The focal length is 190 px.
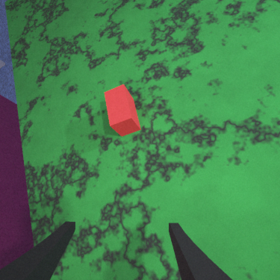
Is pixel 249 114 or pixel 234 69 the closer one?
pixel 249 114

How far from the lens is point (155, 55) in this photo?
12.29 inches

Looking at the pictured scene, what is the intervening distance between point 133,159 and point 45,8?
19.19 inches

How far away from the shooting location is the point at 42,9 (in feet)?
1.60

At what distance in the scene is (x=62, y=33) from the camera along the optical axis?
1.380ft

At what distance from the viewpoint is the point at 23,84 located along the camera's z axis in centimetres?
40.2

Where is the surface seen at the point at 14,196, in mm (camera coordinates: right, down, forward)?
(-429, 194, 647)

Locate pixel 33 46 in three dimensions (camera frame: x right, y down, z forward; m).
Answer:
(-0.246, -0.216, 0.439)

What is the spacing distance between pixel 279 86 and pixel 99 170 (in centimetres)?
25.0

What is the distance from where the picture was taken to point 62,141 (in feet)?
1.02

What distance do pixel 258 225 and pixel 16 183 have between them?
0.74 m

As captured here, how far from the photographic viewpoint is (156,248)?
0.704 ft

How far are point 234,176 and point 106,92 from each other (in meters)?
0.19

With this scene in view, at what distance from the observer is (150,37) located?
330mm

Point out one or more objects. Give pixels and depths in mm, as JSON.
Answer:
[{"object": "block", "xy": [121, 111], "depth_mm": 248}]

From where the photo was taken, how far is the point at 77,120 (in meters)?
0.32
